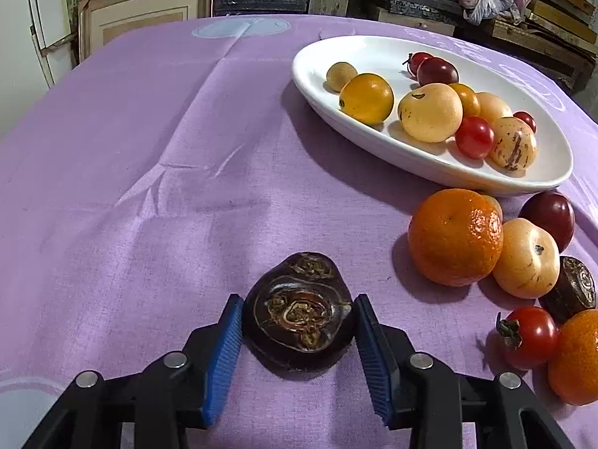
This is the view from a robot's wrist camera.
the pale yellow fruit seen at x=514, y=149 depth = 17.4 centimetres.
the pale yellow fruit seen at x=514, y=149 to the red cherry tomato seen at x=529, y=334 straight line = 13.7 centimetres.
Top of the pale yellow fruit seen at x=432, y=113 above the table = 4.9 centimetres.
